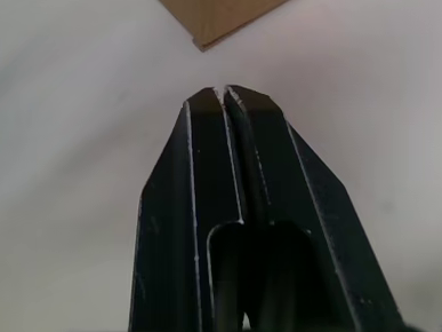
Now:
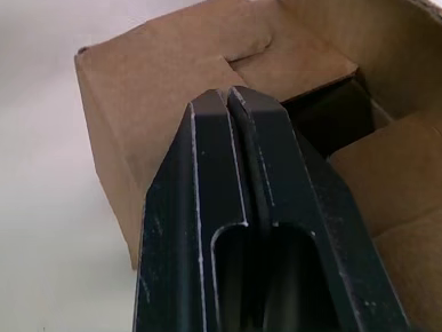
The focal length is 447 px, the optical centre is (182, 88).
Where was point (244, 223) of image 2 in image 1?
on the gripper
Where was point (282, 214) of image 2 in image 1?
on the gripper
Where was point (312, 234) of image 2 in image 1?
on the gripper
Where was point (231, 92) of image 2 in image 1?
on the gripper
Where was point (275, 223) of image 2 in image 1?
on the gripper
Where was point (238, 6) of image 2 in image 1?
out of view
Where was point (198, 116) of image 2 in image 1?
on the gripper
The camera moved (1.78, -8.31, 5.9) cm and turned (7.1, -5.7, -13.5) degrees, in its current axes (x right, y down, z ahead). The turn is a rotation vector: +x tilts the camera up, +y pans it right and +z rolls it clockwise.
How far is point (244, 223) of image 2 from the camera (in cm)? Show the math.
Same point in image 1: it moves with the camera, so can't triangulate
Depth by eye: about 6.0 cm
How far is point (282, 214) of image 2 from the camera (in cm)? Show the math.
Same point in image 1: it moves with the camera, so can't triangulate
Depth by eye: about 6.0 cm
